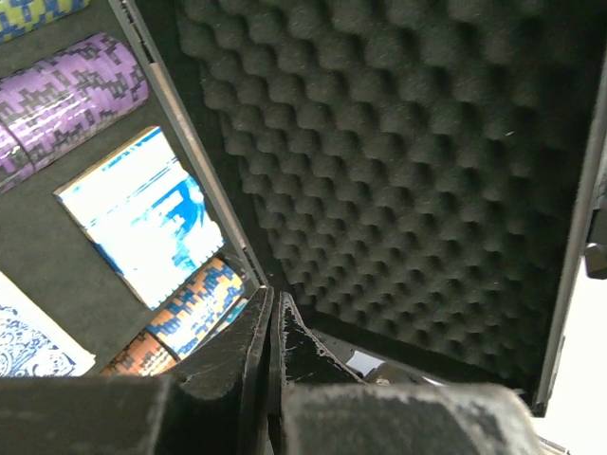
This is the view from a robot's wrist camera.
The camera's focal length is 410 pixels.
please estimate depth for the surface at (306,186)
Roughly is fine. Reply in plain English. 0.25 m or so.
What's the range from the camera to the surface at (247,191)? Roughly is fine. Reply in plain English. Close to 0.28 m.
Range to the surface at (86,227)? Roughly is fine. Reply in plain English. 0.21 m or so.
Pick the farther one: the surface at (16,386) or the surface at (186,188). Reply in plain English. It's the surface at (186,188).
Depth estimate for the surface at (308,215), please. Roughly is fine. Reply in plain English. 0.27 m from the camera.
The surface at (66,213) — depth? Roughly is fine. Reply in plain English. It's roughly 0.20 m from the lens.
